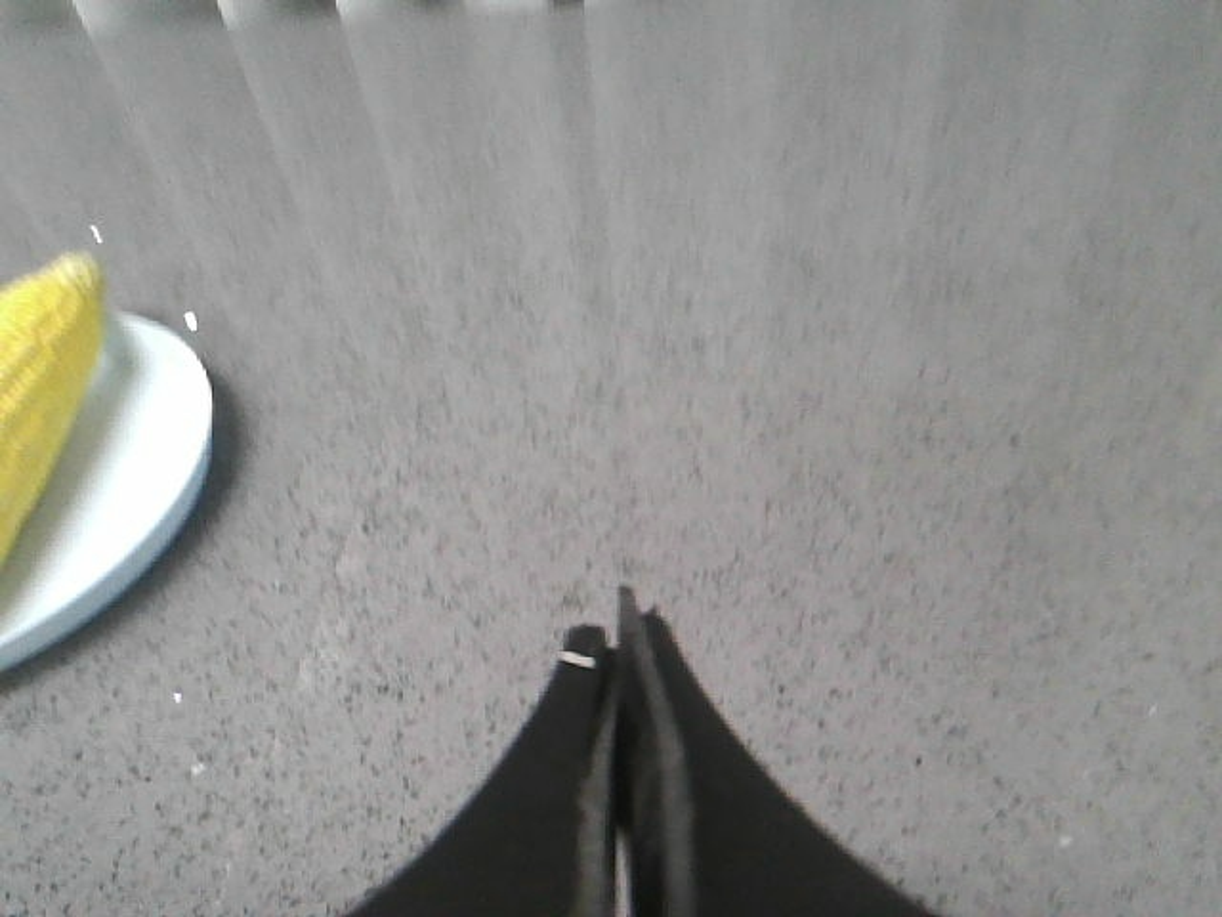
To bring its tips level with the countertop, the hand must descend 147 millimetres.
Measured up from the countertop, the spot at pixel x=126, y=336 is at 17 millimetres.
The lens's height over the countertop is 251 millimetres.
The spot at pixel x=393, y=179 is 0 millimetres above the countertop.
